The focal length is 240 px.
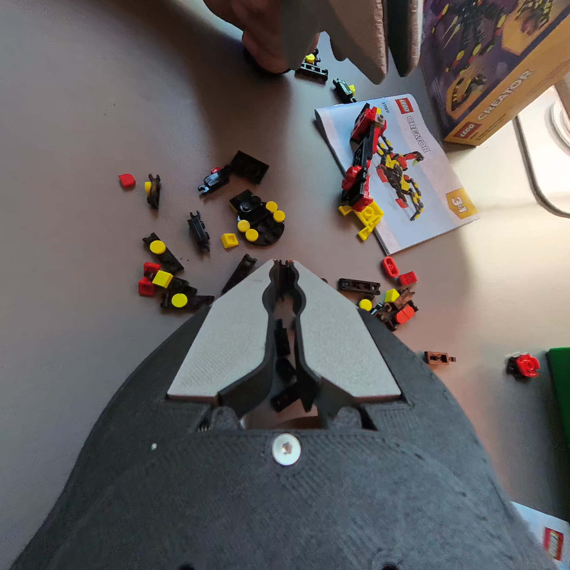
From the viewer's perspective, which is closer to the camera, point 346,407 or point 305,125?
point 346,407

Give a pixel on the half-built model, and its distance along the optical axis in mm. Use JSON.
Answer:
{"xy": [360, 172], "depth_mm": 161}

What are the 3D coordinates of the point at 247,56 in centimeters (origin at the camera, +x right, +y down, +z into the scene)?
(-3.1, -18.8, 19.7)

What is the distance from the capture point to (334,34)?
97mm

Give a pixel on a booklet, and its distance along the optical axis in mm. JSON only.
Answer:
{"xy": [410, 185], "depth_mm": 200}

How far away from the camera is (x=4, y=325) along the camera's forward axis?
0.120 meters

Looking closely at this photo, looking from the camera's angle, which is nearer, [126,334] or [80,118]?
[126,334]

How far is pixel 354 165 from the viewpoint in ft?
0.600

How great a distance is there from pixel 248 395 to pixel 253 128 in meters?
0.191

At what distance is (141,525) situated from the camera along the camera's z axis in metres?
0.040

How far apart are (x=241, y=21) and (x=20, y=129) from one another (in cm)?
15.5

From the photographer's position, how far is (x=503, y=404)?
0.168 meters

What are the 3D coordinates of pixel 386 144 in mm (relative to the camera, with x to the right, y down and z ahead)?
(88, -121, 207)

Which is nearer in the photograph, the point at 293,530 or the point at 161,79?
the point at 293,530

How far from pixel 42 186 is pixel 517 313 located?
343 millimetres

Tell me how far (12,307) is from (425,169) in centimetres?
29.8

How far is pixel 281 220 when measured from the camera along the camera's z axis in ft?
0.530

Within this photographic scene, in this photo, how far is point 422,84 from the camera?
9.43 inches

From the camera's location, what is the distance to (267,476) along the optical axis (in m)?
0.046
